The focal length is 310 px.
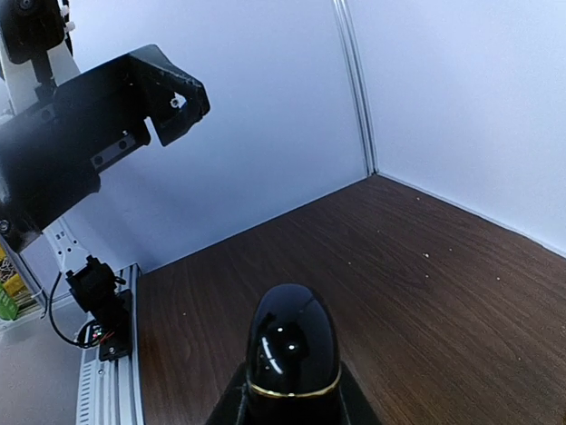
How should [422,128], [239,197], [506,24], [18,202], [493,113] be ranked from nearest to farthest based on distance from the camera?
[18,202]
[506,24]
[493,113]
[422,128]
[239,197]

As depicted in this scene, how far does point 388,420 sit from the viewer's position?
0.278 m

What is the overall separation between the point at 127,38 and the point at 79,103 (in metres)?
0.551

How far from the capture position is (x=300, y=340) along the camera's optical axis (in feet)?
0.227

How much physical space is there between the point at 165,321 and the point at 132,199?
309 mm

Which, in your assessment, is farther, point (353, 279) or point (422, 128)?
point (422, 128)

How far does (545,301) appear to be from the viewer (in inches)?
12.92

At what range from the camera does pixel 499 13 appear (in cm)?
34.8

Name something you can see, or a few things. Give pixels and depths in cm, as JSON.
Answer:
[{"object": "glossy black charging case", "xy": [293, 345], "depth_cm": 6.8}]

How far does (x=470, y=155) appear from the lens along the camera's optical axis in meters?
0.552

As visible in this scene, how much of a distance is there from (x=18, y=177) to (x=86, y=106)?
2.29 inches

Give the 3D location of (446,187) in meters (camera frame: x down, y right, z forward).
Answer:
(-0.059, 0.386, 0.654)

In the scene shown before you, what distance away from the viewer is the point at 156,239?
723 mm

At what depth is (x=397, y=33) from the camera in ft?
1.913

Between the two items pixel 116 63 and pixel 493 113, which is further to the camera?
pixel 493 113

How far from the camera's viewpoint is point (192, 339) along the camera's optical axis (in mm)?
464

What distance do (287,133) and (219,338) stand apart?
1.721 ft

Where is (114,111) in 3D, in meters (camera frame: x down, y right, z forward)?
(-0.064, -0.106, 0.167)
